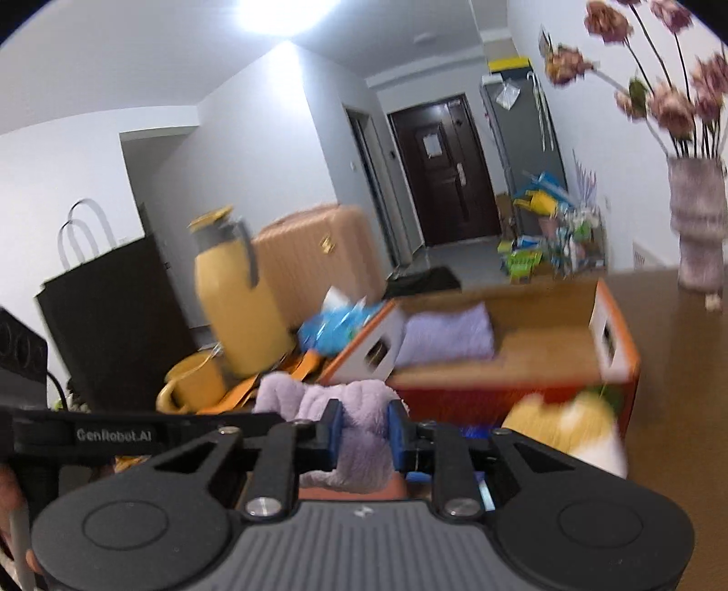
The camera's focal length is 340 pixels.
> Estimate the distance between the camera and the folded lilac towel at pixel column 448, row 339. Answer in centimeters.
46.0 cm.
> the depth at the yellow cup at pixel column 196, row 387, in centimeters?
51.9 cm.
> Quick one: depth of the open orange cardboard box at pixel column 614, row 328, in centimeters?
29.3 cm.
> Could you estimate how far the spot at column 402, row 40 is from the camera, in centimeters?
269.8 cm.
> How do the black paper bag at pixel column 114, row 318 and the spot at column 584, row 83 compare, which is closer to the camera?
The black paper bag at pixel column 114, row 318.
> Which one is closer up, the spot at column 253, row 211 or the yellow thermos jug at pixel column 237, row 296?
The yellow thermos jug at pixel column 237, row 296.
